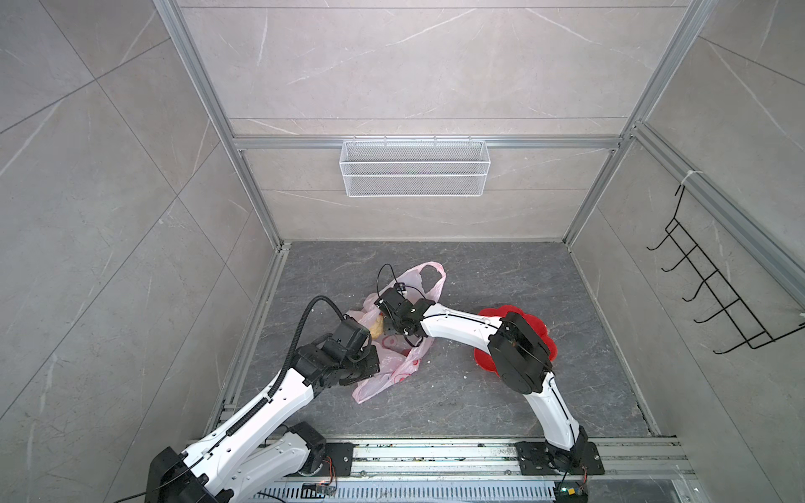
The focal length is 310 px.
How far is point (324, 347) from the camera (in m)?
0.600
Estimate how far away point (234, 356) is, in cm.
97.7
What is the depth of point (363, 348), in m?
0.706
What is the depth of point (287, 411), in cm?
49.4
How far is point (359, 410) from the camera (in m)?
0.829
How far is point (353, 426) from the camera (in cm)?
80.2
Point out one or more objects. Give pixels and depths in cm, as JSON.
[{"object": "red flower-shaped bowl", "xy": [538, 326], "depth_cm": 95.1}, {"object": "pink plastic bag", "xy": [401, 359], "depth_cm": 82.6}, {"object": "cream fake fruit", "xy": [377, 330], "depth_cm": 91.6}]
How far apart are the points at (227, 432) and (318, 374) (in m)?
0.145
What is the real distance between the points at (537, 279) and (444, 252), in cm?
35.7
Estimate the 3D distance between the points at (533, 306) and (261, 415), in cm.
86.9
